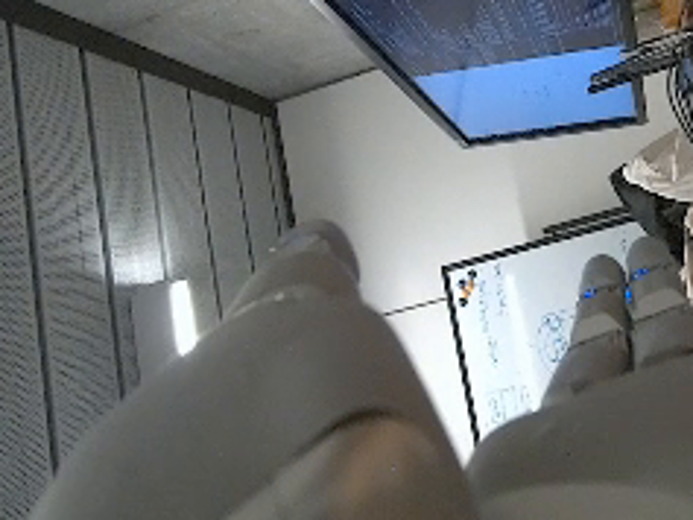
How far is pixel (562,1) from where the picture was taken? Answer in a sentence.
From where the picture was taken, pixel (562,1) is about 29.4 in away.
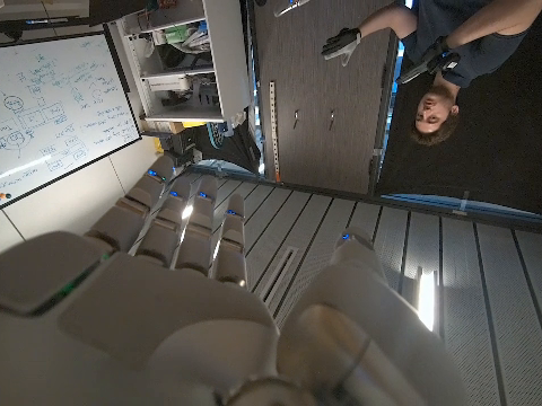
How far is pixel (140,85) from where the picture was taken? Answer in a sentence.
From where the picture was taken, pixel (140,85) is about 69.2 in away.
